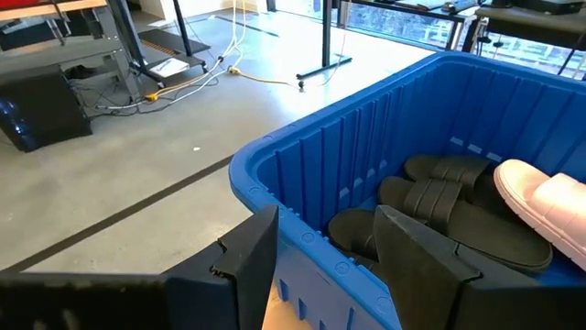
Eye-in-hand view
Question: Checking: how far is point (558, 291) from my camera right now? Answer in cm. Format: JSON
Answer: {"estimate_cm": 3.8}

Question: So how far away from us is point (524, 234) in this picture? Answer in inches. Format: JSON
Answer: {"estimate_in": 15.4}

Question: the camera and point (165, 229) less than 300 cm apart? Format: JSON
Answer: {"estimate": true}

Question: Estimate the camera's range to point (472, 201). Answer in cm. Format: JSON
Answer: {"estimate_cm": 44.3}

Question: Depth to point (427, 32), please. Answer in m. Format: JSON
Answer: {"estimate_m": 3.296}

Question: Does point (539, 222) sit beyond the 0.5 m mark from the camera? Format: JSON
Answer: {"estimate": false}

